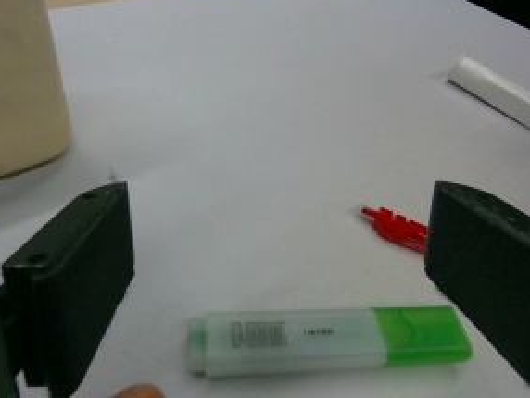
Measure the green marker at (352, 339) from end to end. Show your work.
Real size ≈ 12.1 cm
Endpoints: (189, 346), (465, 335)
Size in the image = sqrt((465 - 189)^2 + (346 - 335)^2) = 276 px
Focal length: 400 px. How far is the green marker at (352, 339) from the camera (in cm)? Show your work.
Depth = focal length * real size / size in the image = 400 * 12.1 / 276 = 17.5 cm
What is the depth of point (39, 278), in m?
0.06
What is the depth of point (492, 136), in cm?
32.1
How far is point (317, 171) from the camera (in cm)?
26.4
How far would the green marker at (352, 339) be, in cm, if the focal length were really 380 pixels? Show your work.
Depth = focal length * real size / size in the image = 380 * 12.1 / 276 = 16.7 cm
